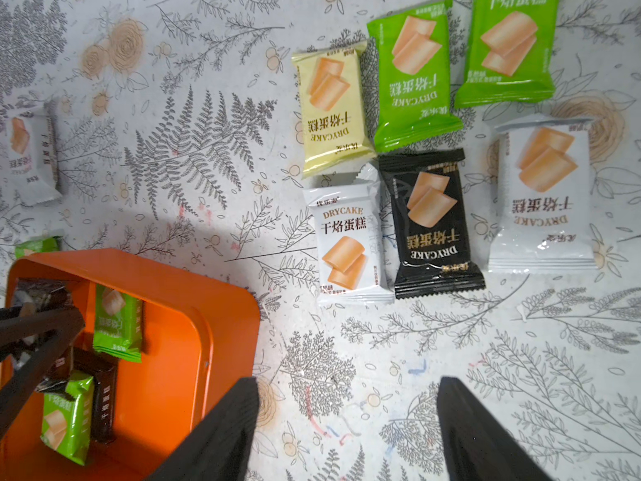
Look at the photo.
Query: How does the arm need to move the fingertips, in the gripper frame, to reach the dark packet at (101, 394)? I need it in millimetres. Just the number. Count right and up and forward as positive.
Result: [-217, -139, +96]
